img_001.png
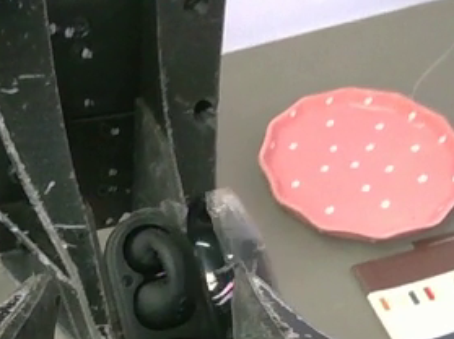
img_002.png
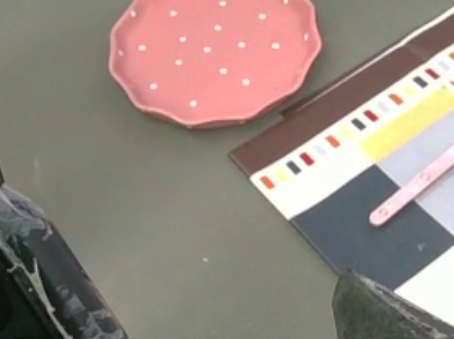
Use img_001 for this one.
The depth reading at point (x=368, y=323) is 534 mm.
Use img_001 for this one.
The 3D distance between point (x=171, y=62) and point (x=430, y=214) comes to 464 mm.
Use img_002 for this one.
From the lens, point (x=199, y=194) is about 538 mm away.
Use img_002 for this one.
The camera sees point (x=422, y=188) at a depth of 517 mm.
